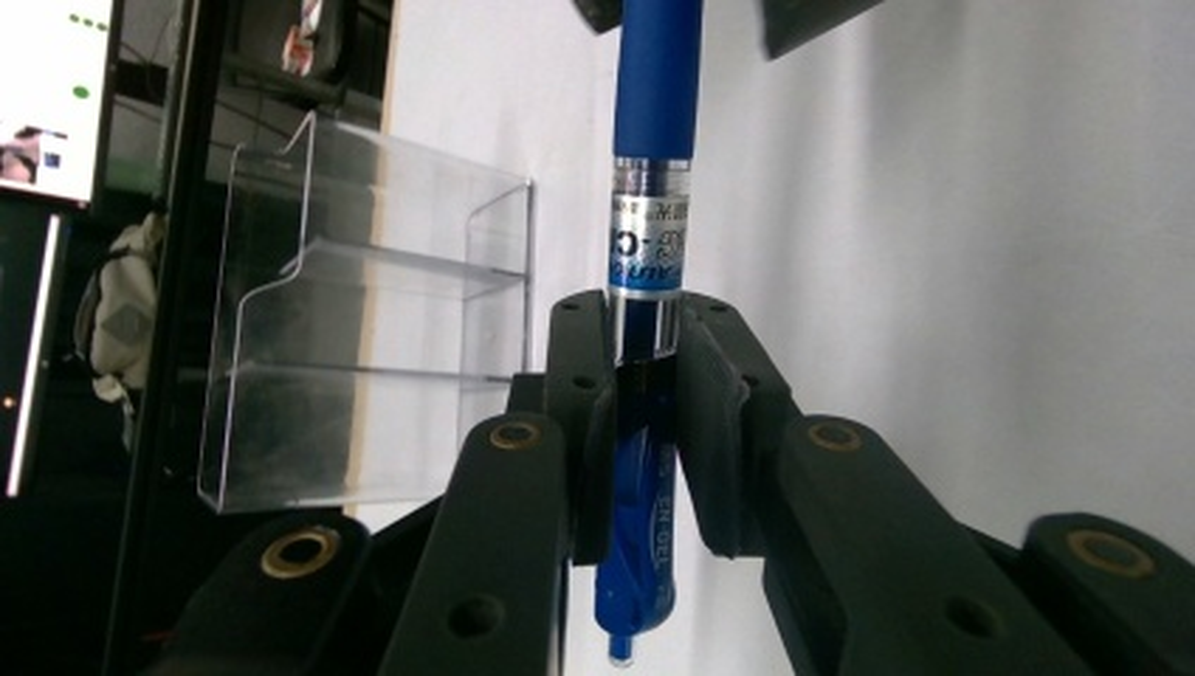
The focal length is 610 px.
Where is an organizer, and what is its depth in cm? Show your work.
Position in the image: (370, 339)
Endpoints: (353, 502), (391, 138)
Size in pixels = √((391 − 353)² + (502 − 138)²) = 366 px
Physical size ≈ 12.4 cm
Depth = focal length × physical size / size in pixels = 610 × 12.4 / 366 = 20.7 cm
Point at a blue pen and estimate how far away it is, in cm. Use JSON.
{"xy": [649, 333], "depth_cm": 9.1}
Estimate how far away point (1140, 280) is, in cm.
9.9
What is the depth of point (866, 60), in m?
0.141
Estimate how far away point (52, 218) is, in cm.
126.8
